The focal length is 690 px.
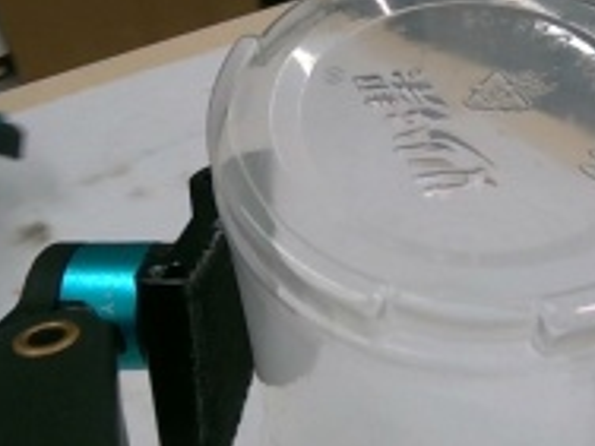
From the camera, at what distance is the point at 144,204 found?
50.6 cm

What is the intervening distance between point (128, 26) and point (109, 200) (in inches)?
63.67

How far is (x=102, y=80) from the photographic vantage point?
67.6 cm

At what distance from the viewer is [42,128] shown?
59.6cm

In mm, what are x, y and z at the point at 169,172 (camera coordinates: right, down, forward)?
(-95, -39, 532)

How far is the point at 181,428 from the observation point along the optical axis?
0.086m

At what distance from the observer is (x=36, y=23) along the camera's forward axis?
6.153 ft

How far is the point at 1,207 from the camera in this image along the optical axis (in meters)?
0.518

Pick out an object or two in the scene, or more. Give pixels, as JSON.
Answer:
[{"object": "clear plastic tub", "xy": [476, 204]}]

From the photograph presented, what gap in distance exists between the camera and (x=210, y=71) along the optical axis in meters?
0.651

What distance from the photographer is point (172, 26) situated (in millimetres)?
2062

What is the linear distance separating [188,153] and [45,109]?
15.7 cm

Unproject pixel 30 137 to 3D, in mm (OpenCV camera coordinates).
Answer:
(-216, -71, 586)
